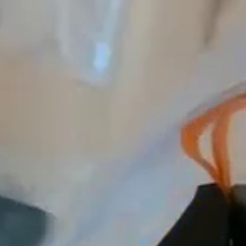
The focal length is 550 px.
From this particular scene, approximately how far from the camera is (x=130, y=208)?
302mm

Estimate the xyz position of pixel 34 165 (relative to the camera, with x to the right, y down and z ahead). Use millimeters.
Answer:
(-43, 21, 276)

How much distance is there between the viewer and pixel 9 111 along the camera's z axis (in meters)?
0.272

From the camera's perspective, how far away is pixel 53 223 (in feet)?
0.918

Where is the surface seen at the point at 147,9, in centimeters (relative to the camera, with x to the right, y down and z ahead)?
(1.5, -6.6, 31.4)

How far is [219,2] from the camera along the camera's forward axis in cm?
34.1

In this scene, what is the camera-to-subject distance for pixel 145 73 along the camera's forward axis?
312mm

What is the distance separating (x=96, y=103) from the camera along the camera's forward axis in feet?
0.969

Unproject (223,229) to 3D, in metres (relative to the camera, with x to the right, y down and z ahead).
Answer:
(0.015, 0.016, 0.082)

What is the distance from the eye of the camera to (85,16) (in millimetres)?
294

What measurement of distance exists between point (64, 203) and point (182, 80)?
0.102m

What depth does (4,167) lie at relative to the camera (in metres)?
0.269

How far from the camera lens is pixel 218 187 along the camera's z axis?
0.102 meters
